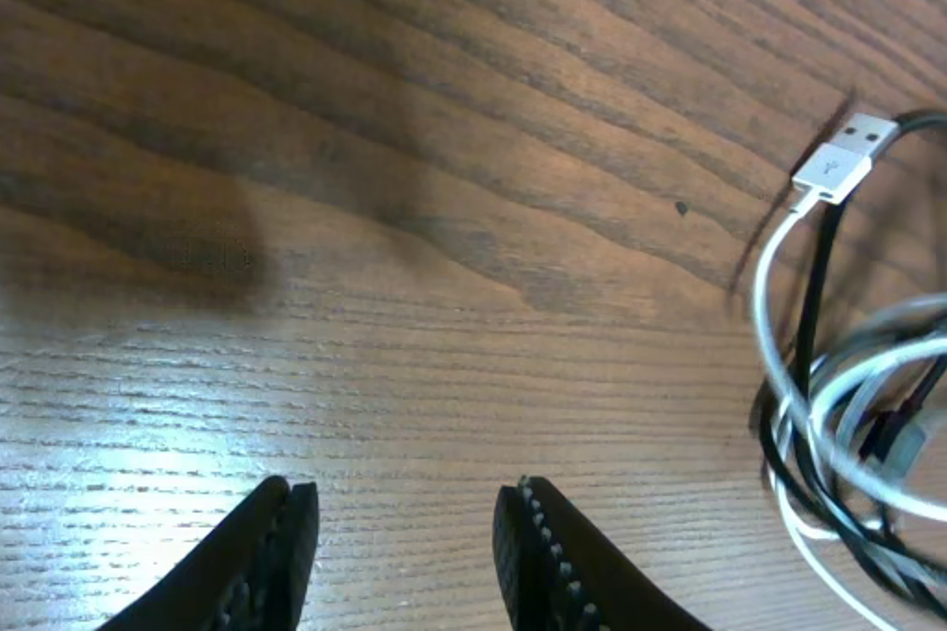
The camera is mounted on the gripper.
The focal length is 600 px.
What's the end-to-end length of the USB plug at (840, 161)? Reply in plain English.
The span of the USB plug at (840, 161) along its longest direction is 3.6 centimeters.
Ignore everything else; how wide is the USB plug at (840, 161)? Reply in plain English.
A gripper closing on the USB plug at (840, 161) needs an opening of about 1.4 centimeters.
Quick one: depth of the USB plug at (840, 161)? Reply in plain English.
Looking through the camera, the USB plug at (840, 161) is about 17.2 centimeters away.
